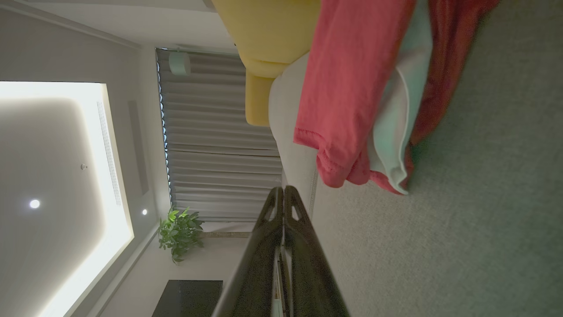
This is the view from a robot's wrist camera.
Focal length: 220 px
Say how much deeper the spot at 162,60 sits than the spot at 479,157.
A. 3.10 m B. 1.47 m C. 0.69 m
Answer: A
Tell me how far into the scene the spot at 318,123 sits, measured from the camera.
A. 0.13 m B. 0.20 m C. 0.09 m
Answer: B
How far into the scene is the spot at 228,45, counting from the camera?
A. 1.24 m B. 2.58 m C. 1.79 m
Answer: B
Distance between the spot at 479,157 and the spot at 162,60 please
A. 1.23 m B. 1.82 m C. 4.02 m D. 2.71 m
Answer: C
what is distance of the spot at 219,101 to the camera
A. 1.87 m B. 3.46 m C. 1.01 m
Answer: B
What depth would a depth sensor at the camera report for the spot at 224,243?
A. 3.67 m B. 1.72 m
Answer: A
